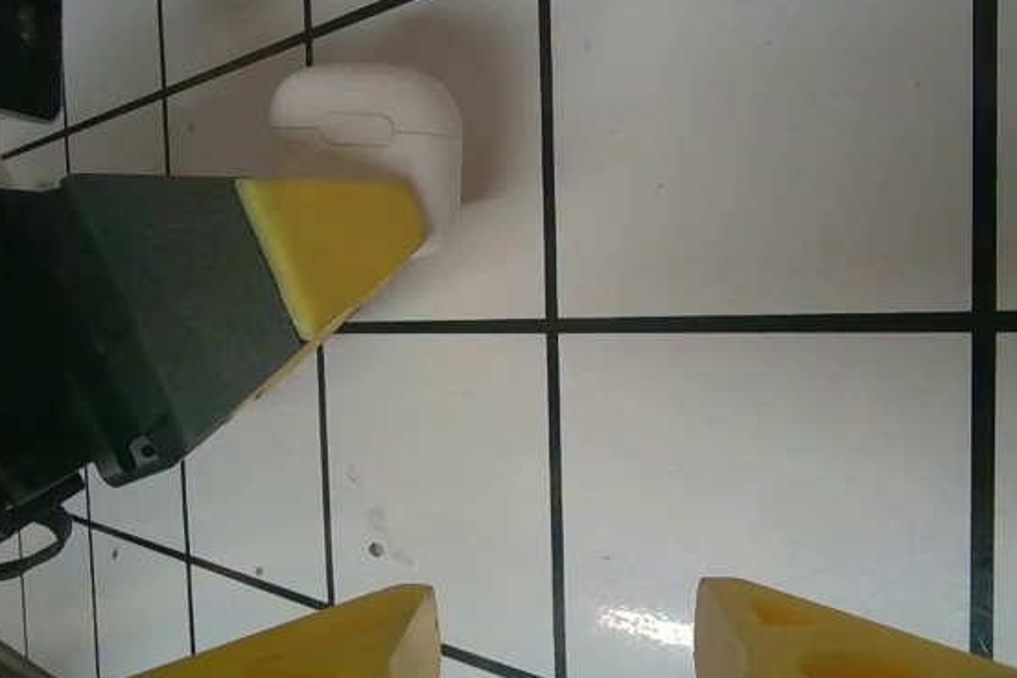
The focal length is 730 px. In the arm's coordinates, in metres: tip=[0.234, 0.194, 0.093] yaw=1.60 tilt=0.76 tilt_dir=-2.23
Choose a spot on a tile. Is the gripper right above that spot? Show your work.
Tile: pixel (765, 113)
Where the gripper would land: (789, 500)
Gap right in the image ≈ -0.003 m
Gap up in the image ≈ 0.085 m
Image right, in the arm's axes = (cos(yaw), sin(yaw)) = (cos(1.60), sin(1.60)) = (-0.029, 1.000)
Image up, in the arm's axes = (-sin(yaw), cos(yaw)) = (-1.000, -0.029)
Move = gap right · image right + gap up · image up = -0.003 · (-0.029, 1.000) + 0.085 · (-1.000, -0.029) = (-0.085, -0.005) m
Goal = tip + move = (0.234, 0.194) + (-0.085, -0.005) = (0.149, 0.189) m
Distance to move = √((-0.085)² + (-0.005)²) = 0.085 m
Lined up (within 0.02 m)? 0.085 ≥ 0.02, so no
